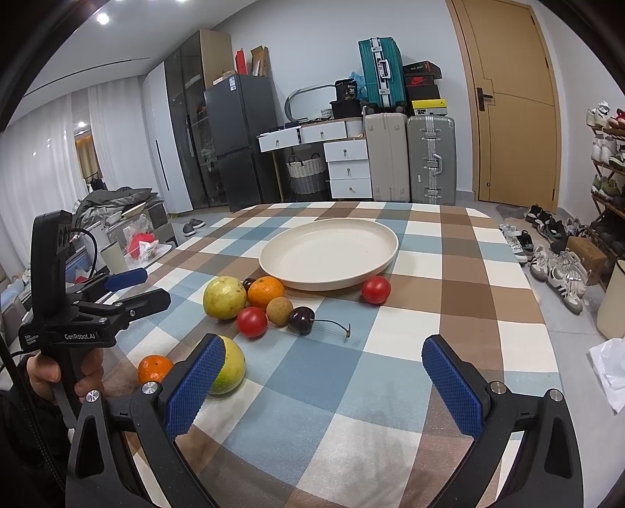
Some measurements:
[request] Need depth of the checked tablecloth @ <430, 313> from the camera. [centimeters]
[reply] It's roughly 22.7 cm from the lens.
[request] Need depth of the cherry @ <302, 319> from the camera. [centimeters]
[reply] It's roughly 22.0 cm from the lens.
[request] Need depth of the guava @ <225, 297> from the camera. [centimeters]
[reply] It's roughly 23.8 cm from the lens.
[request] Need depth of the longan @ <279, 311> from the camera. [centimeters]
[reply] It's roughly 23.2 cm from the lens.
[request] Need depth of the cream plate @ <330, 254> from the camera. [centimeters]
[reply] It's roughly 35.8 cm from the lens.
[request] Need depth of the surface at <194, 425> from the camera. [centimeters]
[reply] It's roughly 14.6 cm from the lens.
